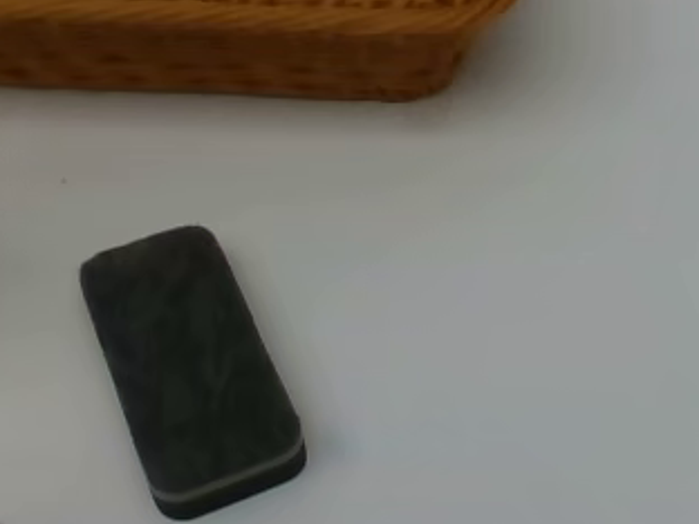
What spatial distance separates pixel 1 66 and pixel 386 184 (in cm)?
16.7

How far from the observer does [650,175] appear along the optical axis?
0.533 metres

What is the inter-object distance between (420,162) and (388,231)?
0.041m

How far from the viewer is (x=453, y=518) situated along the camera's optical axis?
1.417 feet

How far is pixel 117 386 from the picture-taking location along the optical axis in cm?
45.2

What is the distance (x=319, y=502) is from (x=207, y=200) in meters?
0.151

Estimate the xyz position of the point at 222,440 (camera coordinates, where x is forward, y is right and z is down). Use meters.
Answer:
(0.435, -0.040, 0.056)

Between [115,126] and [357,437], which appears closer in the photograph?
[357,437]

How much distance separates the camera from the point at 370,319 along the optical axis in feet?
1.614

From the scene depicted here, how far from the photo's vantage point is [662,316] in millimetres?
482

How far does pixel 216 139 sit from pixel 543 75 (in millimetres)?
143

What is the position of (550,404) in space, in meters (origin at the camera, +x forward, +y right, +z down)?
(0.460, 0.069, 0.049)

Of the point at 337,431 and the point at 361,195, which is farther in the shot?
the point at 361,195

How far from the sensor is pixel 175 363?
0.457 meters

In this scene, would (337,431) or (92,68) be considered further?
(92,68)

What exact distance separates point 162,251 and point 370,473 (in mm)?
114

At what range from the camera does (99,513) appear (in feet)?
1.462

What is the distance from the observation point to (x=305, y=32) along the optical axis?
503 mm

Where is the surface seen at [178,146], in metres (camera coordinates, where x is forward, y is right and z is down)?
(0.564, -0.070, -0.047)

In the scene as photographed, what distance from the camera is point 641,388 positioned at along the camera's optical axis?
1.512ft

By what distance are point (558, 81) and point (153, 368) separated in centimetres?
22.6
